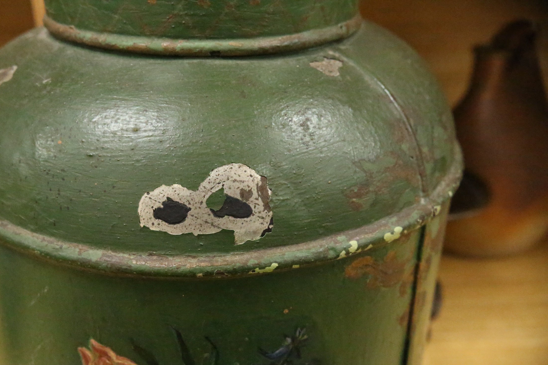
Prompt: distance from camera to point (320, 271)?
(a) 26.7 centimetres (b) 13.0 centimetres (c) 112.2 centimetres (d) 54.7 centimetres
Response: (d) 54.7 centimetres

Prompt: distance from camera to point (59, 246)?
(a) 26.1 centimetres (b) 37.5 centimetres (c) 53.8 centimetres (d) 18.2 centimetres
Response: (c) 53.8 centimetres

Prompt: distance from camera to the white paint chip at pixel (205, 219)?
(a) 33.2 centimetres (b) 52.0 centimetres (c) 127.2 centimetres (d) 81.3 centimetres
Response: (b) 52.0 centimetres

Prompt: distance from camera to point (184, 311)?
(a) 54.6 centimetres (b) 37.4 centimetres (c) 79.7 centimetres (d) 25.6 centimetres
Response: (a) 54.6 centimetres

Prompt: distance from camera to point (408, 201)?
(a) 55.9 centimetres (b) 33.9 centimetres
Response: (a) 55.9 centimetres

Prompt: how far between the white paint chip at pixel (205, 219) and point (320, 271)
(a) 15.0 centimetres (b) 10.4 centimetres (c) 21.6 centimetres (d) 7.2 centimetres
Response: (d) 7.2 centimetres

